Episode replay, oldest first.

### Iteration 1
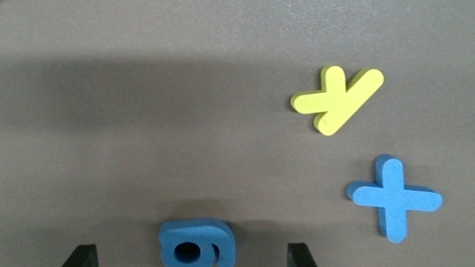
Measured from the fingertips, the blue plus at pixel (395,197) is 8.8 centimetres away.

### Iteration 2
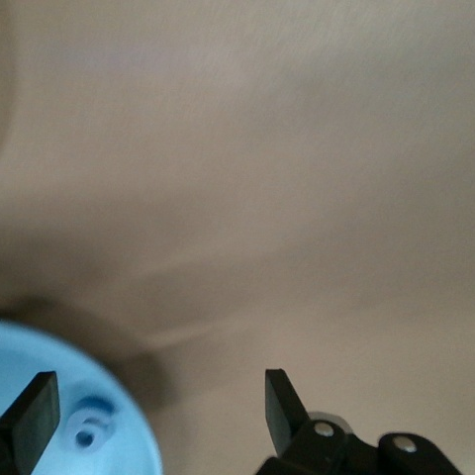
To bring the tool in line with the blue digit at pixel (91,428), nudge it left.
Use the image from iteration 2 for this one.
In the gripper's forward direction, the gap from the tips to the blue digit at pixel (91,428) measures 4.0 centimetres.
